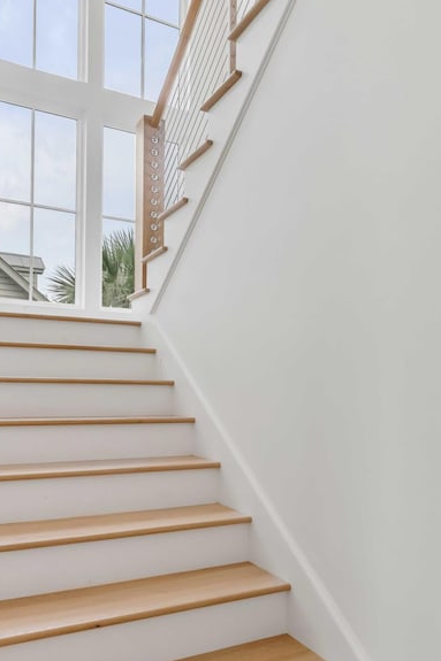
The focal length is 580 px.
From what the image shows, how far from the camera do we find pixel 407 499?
1.41 meters

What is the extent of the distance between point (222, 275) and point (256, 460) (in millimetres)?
774

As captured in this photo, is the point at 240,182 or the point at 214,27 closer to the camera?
the point at 240,182

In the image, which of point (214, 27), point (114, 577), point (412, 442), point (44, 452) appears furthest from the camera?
point (214, 27)

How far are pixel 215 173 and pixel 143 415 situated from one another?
3.62ft

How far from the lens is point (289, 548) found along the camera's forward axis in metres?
1.83

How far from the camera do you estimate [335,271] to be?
1.71 metres

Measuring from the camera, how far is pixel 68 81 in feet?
13.8

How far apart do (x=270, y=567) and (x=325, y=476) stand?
1.48 ft

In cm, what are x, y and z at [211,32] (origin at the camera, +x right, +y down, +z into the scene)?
(-5, -153, 315)

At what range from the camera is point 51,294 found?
161 inches

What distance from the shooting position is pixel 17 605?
1.55 meters

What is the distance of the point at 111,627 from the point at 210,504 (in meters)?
0.78

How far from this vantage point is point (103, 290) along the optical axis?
4313 millimetres

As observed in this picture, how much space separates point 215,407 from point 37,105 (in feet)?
9.27

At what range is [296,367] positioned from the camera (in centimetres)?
186

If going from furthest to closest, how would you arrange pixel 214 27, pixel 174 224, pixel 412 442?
pixel 214 27
pixel 174 224
pixel 412 442

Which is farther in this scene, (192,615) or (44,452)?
(44,452)

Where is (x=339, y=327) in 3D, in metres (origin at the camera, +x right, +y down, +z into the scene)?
(0.34, -0.01, 1.68)

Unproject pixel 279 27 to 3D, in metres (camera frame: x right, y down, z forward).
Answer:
(0.19, -1.00, 2.03)

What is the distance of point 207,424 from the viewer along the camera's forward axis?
238 centimetres

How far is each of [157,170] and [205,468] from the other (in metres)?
2.01

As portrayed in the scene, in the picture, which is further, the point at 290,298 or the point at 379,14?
the point at 290,298
